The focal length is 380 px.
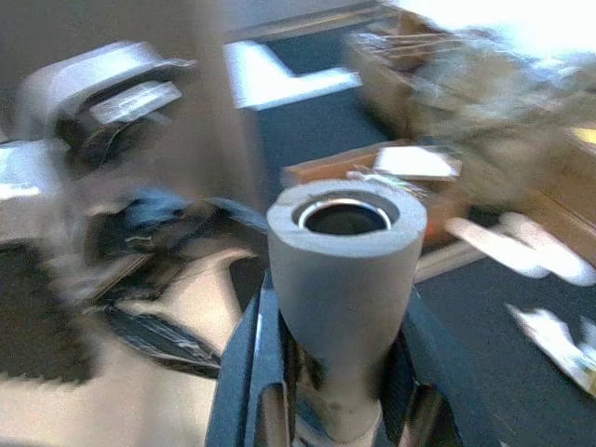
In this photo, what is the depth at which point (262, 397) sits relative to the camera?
0.214ft

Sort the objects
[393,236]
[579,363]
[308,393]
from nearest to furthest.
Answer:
[393,236] → [308,393] → [579,363]

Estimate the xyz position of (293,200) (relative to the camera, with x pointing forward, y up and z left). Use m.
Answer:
(0.076, 0.003, 0.001)

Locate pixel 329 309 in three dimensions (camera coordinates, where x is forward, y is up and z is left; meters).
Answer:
(0.066, -0.016, -0.005)

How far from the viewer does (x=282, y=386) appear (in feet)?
0.218

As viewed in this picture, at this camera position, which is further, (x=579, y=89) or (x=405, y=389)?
(x=579, y=89)

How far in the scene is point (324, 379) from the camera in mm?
80

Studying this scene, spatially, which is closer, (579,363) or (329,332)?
(329,332)

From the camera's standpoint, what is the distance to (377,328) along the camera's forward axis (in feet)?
0.228

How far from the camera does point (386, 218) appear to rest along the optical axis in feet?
0.235

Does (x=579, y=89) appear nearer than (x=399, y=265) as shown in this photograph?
No

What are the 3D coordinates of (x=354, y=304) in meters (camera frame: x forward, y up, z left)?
(0.065, -0.015, -0.010)

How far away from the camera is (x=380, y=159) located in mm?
1277

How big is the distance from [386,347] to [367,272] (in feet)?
0.074

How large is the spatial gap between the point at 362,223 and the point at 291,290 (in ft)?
0.064

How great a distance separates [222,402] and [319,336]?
2.1 centimetres

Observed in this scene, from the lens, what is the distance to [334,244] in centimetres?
6.1

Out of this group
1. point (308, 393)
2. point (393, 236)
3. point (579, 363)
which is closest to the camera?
point (393, 236)

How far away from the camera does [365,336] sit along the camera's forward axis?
2.76 inches

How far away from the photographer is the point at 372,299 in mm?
65

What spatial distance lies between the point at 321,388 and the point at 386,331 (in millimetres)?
22

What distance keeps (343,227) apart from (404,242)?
0.016 meters
